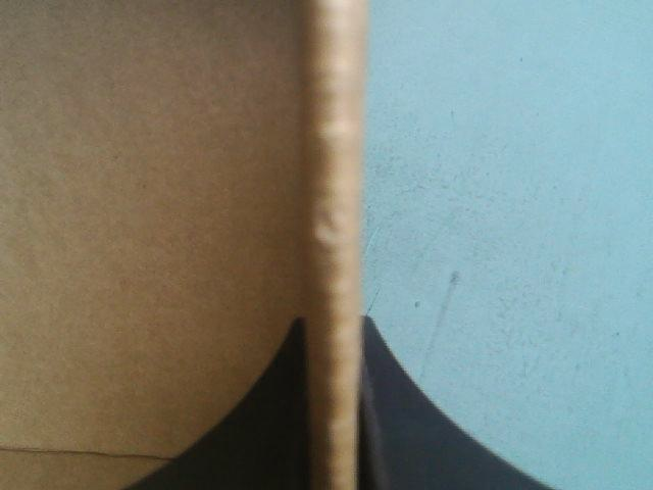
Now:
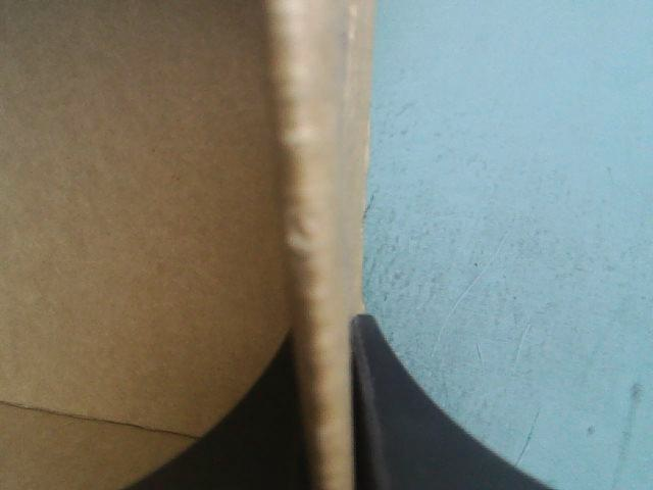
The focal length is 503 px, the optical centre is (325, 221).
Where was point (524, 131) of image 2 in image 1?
[389, 81]
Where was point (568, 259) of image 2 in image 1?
[413, 179]
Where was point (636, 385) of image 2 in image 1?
[455, 273]
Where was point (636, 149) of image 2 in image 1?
[474, 98]
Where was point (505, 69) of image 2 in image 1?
[378, 32]
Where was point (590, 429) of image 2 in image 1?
[416, 303]
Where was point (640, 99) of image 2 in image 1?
[482, 60]
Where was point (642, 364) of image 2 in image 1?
[461, 258]
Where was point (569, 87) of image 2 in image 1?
[428, 48]
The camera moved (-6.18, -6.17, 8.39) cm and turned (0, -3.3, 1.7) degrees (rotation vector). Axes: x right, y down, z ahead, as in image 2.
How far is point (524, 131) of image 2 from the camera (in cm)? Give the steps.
In image 1: (389, 81)
Lens distortion: small
With the camera's turn undone = (389, 81) rotated by (0, 3.3, -1.7) degrees = (414, 77)
Shift in x = 414 - 524 = -110 px
Pixels from centre = 414 - 325 = 89 px
Depth = (focal length × move right - pixels from centre × move ahead) / shift = (503 × (-6.18) - 89 × 8.39) / (-110) = (-3108.54 - 746.71) / (-110) = -3855.25 / (-110) = 35.0 cm
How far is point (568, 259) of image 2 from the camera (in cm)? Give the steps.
In image 1: (413, 179)
Lens distortion: small
With the camera's turn undone = (413, 179) rotated by (0, 3.3, -1.7) degrees = (442, 175)
Shift in x = 442 - 568 = -126 px
Pixels from centre = 442 - 325 = 117 px
Depth = (focal length × move right - pixels from centre × move ahead) / shift = (503 × (-6.18) - 117 × 8.39) / (-126) = (-3108.54 - 981.63) / (-126) = -4090.17 / (-126) = 32.5 cm
